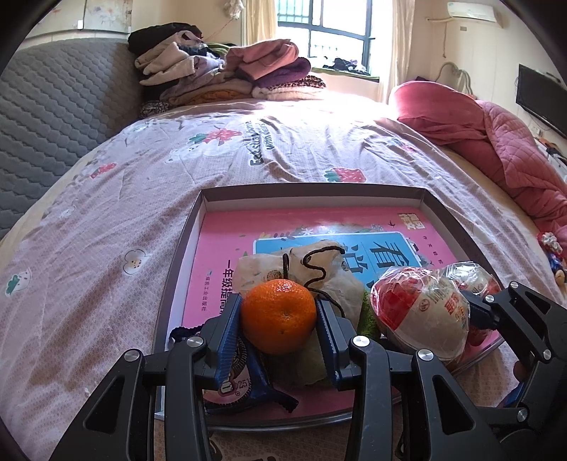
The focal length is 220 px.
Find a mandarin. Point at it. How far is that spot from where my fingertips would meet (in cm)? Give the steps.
Where the fingertips would meet: at (279, 300), depth ≈ 13.1 cm
Mandarin: at (279, 315), depth ≈ 9.7 cm
Forward = object depth − fingertip depth = 9.7 − 13.1 = -3.4 cm
Right of the fingertips ≈ 0.0 cm
Down from the fingertips ≈ -0.2 cm
Total distance = √(forward² + right² + down²) = √((-3.4)² + 0.0² + (-0.2)²) = 3.4 cm
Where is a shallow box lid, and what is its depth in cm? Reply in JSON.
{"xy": [311, 193], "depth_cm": 25.1}
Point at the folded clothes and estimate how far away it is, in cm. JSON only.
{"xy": [219, 74], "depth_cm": 84.5}
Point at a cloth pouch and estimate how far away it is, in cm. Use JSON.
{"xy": [308, 269], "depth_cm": 12.2}
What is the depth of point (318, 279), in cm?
12.0
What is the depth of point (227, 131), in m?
0.44
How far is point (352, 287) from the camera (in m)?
0.12
